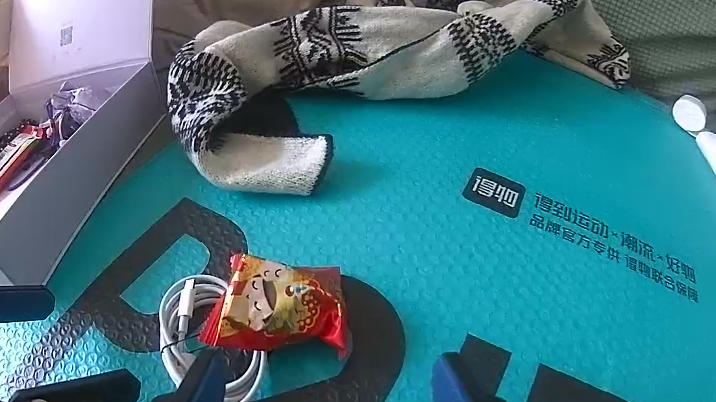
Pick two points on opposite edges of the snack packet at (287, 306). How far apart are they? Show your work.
Actual size ≈ 5.6 cm
Endpoints: (220, 299), (345, 313)
Size in the image = √((345 − 220)² + (313 − 299)²) = 126 px
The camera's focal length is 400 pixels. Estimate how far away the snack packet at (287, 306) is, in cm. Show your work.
Distance from the camera = focal length × actual size ÷ size in the image = 400 × 5.6 ÷ 126 = 17.8 cm
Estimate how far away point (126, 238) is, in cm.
24.2
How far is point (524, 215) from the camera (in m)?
0.24
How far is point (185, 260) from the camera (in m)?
0.23
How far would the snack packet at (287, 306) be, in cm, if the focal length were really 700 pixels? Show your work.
Distance from the camera = focal length × actual size ÷ size in the image = 700 × 5.6 ÷ 126 = 31.1 cm
